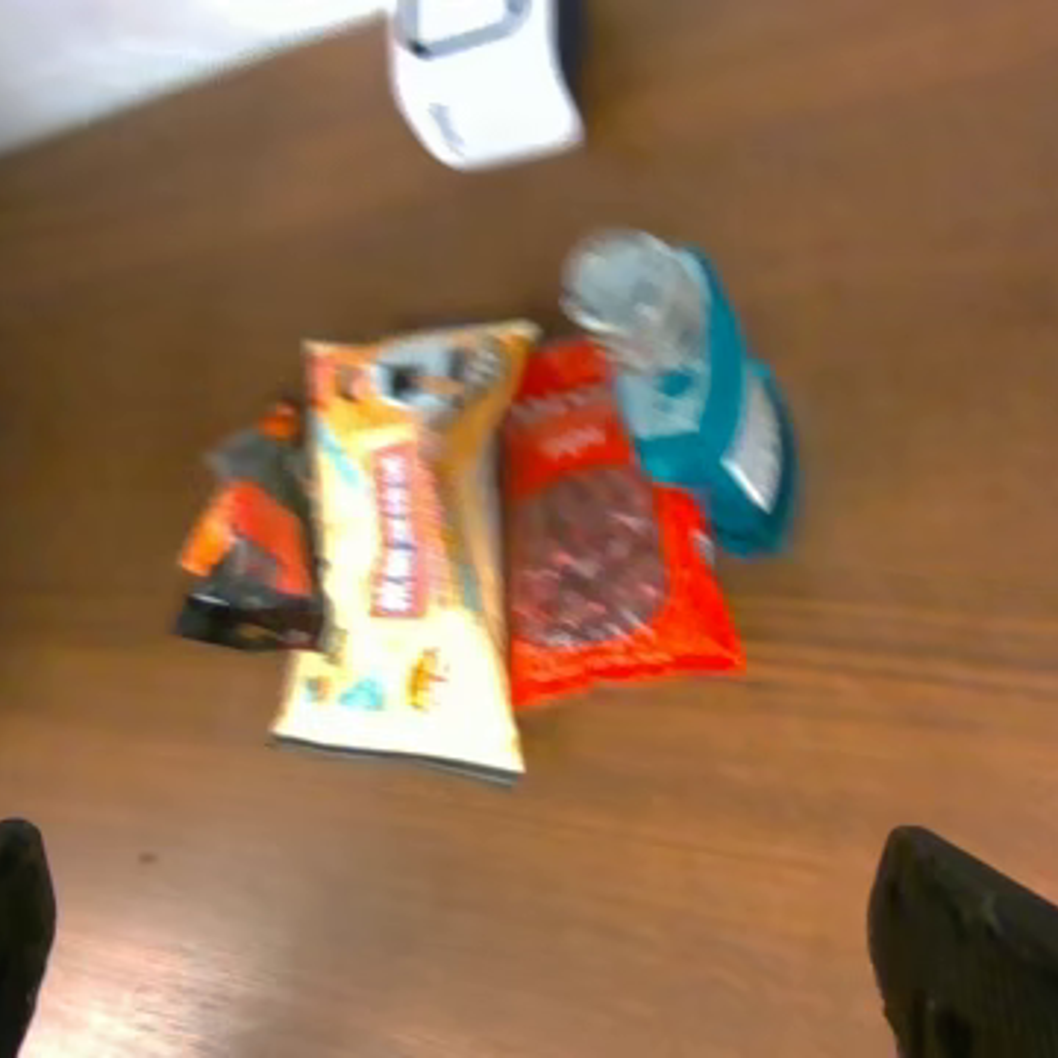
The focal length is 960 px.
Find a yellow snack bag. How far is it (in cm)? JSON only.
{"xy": [401, 689], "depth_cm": 43.8}
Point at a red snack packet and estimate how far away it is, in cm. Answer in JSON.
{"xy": [618, 601], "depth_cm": 39.4}
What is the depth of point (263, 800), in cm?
49.7
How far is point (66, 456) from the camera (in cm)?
66.6
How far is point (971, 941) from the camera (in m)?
0.08
